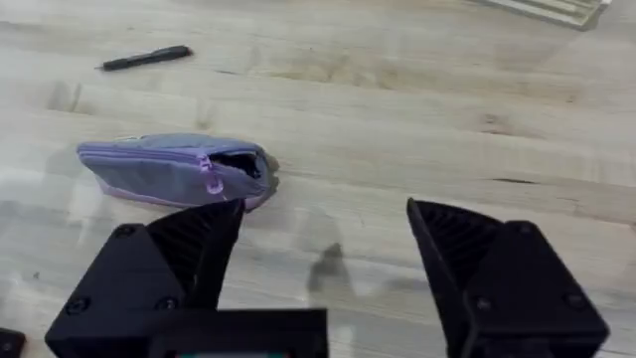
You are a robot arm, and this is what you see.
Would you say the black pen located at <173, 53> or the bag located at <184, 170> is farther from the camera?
the black pen

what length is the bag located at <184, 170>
21.1 cm

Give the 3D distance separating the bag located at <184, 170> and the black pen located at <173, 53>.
23.0 cm

